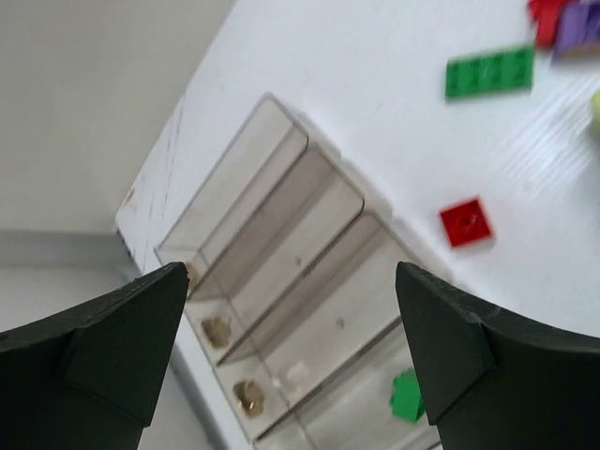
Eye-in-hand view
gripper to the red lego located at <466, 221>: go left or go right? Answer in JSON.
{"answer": "right"}

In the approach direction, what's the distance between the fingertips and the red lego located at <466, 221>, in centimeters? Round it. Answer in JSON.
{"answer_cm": 10}

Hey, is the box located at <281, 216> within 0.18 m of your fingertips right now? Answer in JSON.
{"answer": false}

